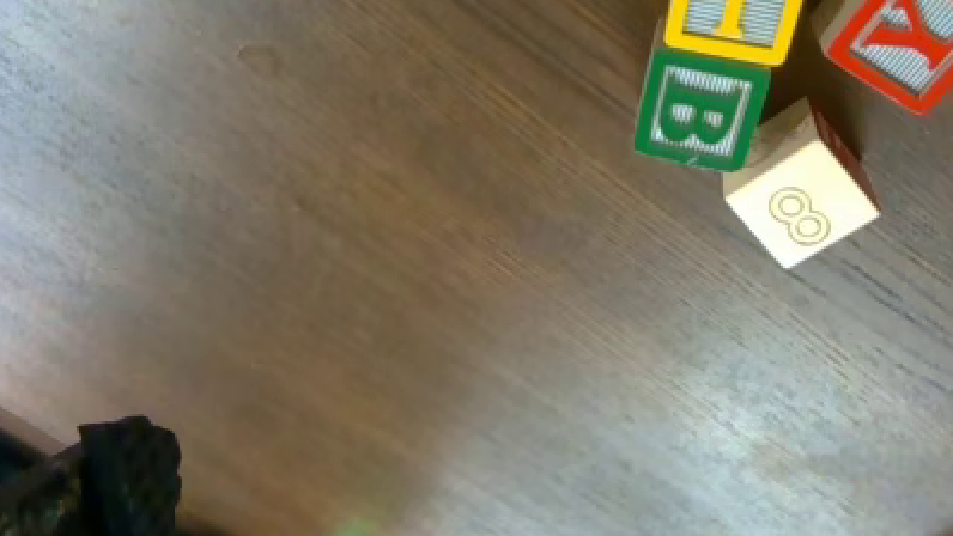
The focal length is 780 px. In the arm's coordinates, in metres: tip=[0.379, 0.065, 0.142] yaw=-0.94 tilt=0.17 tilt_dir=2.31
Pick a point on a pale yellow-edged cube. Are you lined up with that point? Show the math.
Pale yellow-edged cube: at (800, 197)
Going straight down, the gripper lands at: (635, 102)
Offset right in the image ≈ 0.046 m
Offset up in the image ≈ -0.024 m
Image right, in the arm's axes = (cos(yaw), sin(yaw)) = (cos(-0.94), sin(-0.94)) = (0.590, -0.808)
Image up, in the arm's axes = (-sin(yaw), cos(yaw)) = (0.808, 0.590)
Move = offset right × image right + offset up × image up = 0.046 × (0.590, -0.808) + (-0.024) × (0.808, 0.590) = (0.008, -0.051) m
Goal = tip + move = (0.379, 0.065) + (0.008, -0.051) = (0.387, 0.014) m
Distance to move = √(0.008² + (-0.051)²) = 0.052 m
Lined up (within 0.02 m)? 0.052 ≥ 0.02, so no
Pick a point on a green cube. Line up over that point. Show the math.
Green cube: at (705, 89)
Going straight down, the gripper lands at: (635, 102)
Offset right in the image ≈ 0.017 m
Offset up in the image ≈ 0.005 m
Image right, in the arm's axes = (cos(yaw), sin(yaw)) = (cos(-0.94), sin(-0.94)) = (0.590, -0.808)
Image up, in the arm's axes = (-sin(yaw), cos(yaw)) = (0.808, 0.590)
Move = offset right × image right + offset up × image up = 0.017 × (0.590, -0.808) + 0.005 × (0.808, 0.590) = (0.014, -0.011) m
Goal = tip + move = (0.379, 0.065) + (0.014, -0.011) = (0.393, 0.054) m
Distance to move = √(0.014² + (-0.011)²) = 0.018 m
Already lined up (within 0.02 m)? 0.018 < 0.02, so yes
